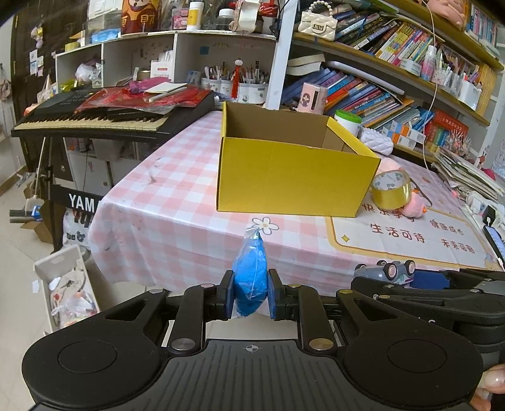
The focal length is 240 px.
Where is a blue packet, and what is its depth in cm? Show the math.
Location: (250, 278)
Edges: (233, 272), (267, 271)
Size in the image = √((267 − 233)² + (272 − 271)²) = 34 px
Physical size ≈ 2.2 cm
Depth = focal length × physical size / size in the image = 240 × 2.2 / 34 = 15.5 cm
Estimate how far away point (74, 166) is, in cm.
112.5
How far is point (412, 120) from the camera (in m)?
0.753
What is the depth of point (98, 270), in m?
1.045
